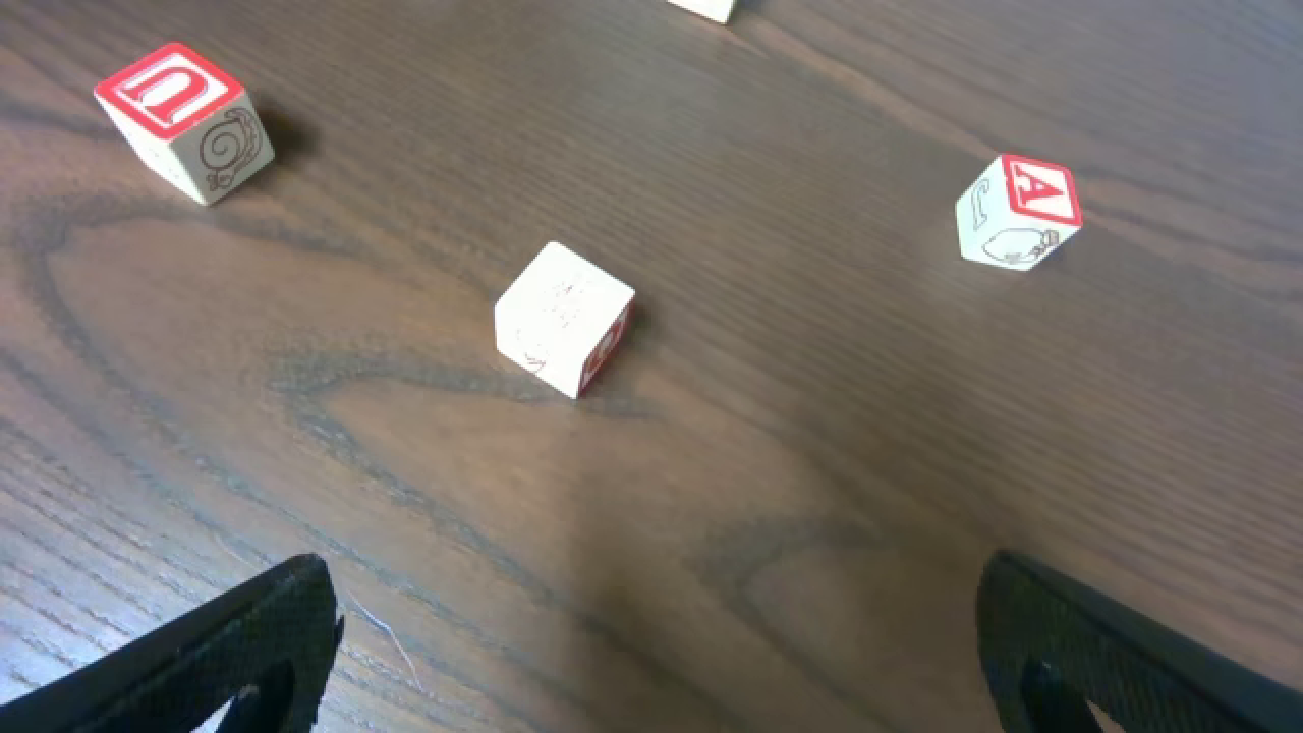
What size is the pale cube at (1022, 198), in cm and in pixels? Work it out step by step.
Real size ≈ 4.1 cm
Edge pixels: (1009, 268), (1030, 160)
Apparent size = √((1030 - 1009)² + (268 - 160)²) = 110 px
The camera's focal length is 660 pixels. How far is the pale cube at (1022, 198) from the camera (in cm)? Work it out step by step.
Distance = focal length × real size / apparent size = 660 × 4.1 / 110 = 24.6 cm
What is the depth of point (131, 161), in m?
0.217
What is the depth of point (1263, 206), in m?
0.307
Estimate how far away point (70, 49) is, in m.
0.232
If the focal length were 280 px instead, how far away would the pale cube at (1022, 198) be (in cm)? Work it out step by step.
Distance = focal length × real size / apparent size = 280 × 4.1 / 110 = 10.4 cm
